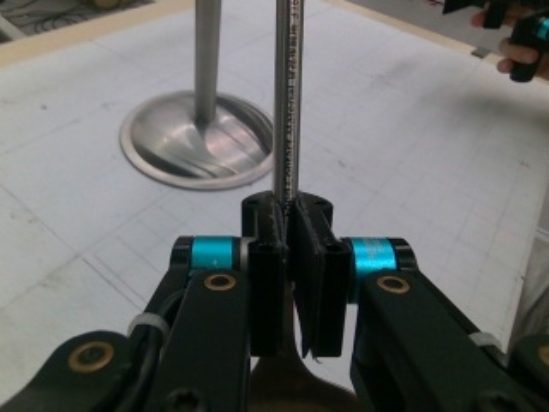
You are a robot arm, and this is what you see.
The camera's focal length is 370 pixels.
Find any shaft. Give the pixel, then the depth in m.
287,110, 0.10 m
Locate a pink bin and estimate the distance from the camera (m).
pink bin not visible
